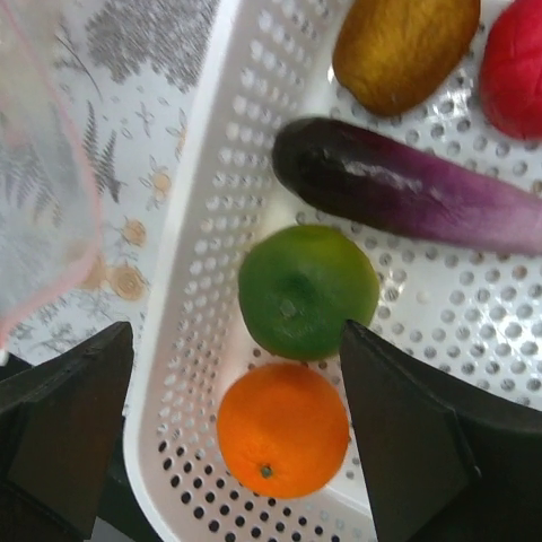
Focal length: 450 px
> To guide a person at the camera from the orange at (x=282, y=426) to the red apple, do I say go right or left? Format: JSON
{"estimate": "right"}
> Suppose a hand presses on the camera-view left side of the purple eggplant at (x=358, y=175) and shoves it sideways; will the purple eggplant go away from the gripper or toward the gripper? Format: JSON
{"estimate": "away from the gripper"}
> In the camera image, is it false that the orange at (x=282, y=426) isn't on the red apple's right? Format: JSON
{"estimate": "no"}
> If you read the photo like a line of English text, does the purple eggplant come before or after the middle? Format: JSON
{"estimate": "after"}
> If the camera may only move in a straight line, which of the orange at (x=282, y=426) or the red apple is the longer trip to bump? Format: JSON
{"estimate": "the orange"}
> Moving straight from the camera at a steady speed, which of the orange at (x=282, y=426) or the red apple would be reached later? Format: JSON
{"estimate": "the orange"}
